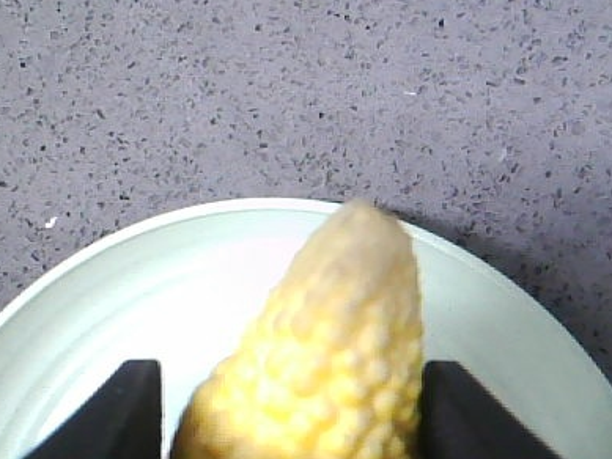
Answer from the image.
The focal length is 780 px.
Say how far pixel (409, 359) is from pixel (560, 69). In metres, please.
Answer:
0.165
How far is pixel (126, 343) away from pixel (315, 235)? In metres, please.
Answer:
0.126
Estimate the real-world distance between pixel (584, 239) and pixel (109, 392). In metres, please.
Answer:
0.162
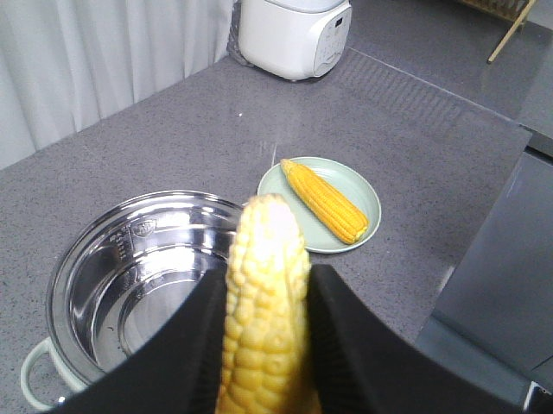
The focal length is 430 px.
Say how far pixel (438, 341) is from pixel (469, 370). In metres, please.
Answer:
0.114
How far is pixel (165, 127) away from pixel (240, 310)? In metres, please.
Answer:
0.744
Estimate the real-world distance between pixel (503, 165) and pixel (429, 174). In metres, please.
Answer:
0.175
